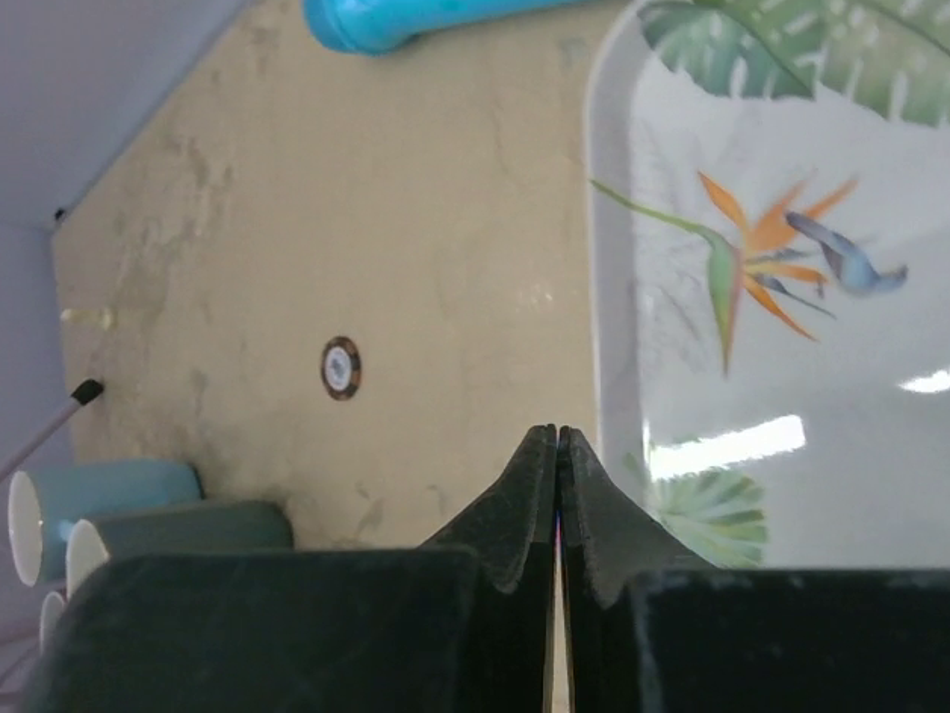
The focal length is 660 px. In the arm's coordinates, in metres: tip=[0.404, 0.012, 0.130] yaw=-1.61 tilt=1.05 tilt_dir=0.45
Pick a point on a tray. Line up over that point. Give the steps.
Tray: at (894, 289)
Going straight down, the gripper lands at: (754, 446)
Offset right in the image ≈ 0.048 m
Offset up in the image ≈ 0.051 m
Image right, in the arm's axes = (cos(yaw), sin(yaw)) = (cos(-1.61), sin(-1.61)) = (-0.039, -0.999)
Image up, in the arm's axes = (-sin(yaw), cos(yaw)) = (0.999, -0.039)
Move = offset right × image right + offset up × image up = 0.048 × (-0.039, -0.999) + 0.051 × (0.999, -0.039) = (0.049, -0.050) m
New position = tip + move = (0.404, 0.012) + (0.049, -0.050) = (0.453, -0.038) m
Length of the move = √(0.049² + (-0.050)²) = 0.070 m
Lined up to begin with (within 0.02 m)? 0.070 ≥ 0.02, so no
